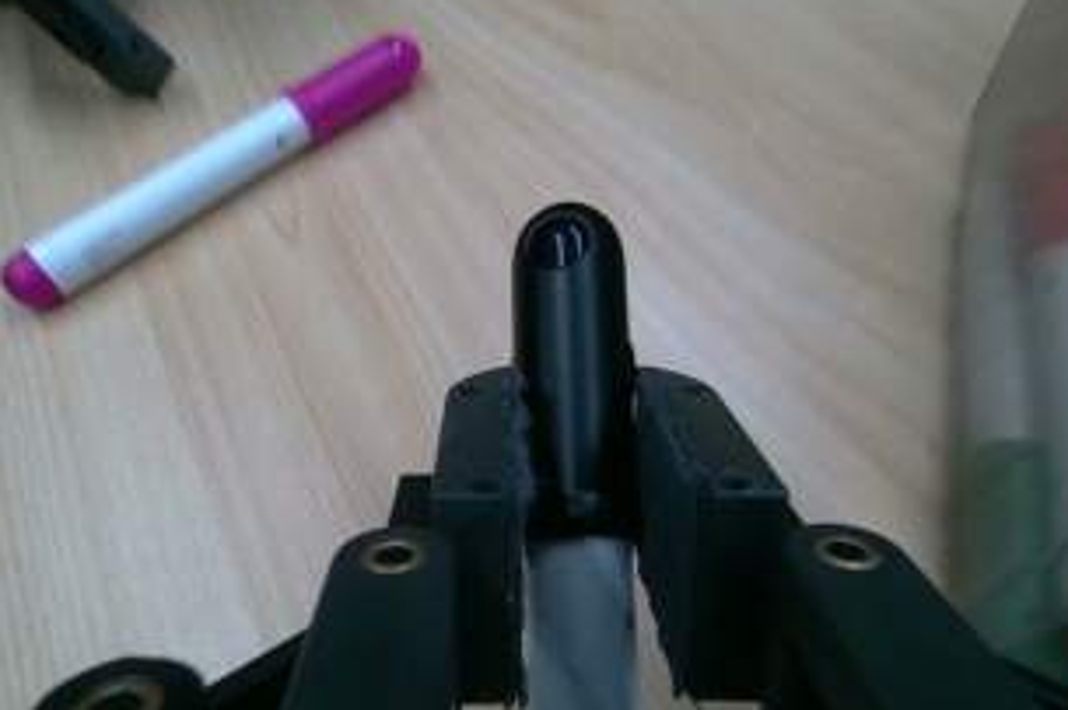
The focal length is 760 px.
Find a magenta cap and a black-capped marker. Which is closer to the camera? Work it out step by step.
Magenta cap: at (355, 89), depth: about 22.5 cm
Black-capped marker: at (572, 334), depth: about 10.7 cm
Compare the depths: 10.7 < 22.5
Closer: black-capped marker
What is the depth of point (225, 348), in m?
0.191
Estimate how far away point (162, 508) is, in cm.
16.8
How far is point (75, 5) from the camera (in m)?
0.215
